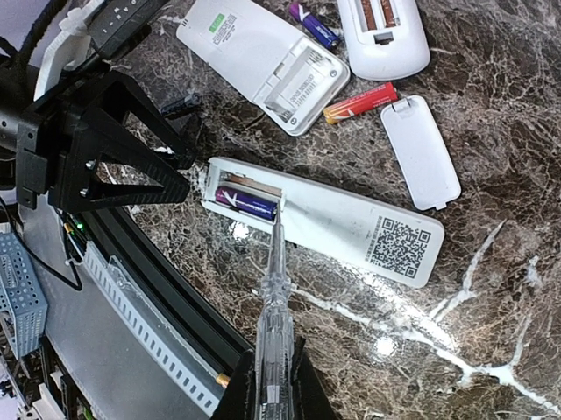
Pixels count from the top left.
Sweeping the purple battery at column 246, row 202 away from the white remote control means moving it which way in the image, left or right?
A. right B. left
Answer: B
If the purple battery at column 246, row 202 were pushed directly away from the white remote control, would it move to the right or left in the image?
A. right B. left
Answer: B
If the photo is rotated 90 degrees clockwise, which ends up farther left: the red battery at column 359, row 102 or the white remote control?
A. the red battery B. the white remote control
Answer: B
